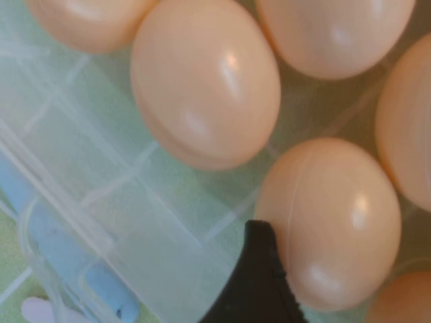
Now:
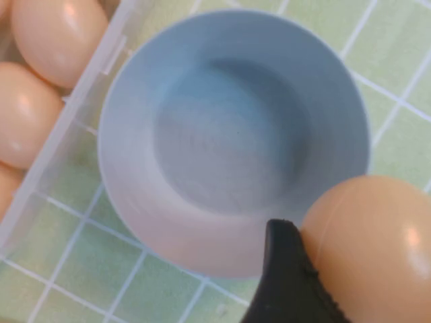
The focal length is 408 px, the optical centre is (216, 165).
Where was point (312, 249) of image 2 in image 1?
moved
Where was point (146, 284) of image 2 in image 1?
out of view
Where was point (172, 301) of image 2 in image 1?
out of view
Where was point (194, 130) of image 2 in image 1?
out of view
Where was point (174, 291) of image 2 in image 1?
out of view
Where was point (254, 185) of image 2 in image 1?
out of view
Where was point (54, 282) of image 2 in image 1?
out of view
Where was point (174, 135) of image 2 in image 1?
out of view
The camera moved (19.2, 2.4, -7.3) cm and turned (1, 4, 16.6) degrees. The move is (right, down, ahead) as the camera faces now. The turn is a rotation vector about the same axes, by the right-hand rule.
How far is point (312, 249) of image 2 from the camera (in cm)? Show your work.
Match in image 1: it moved, so can't triangulate
Depth by eye ≈ 10.6 cm
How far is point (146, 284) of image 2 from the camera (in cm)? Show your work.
Match in image 1: out of view, so can't triangulate
Depth by eye ≈ 24.8 cm
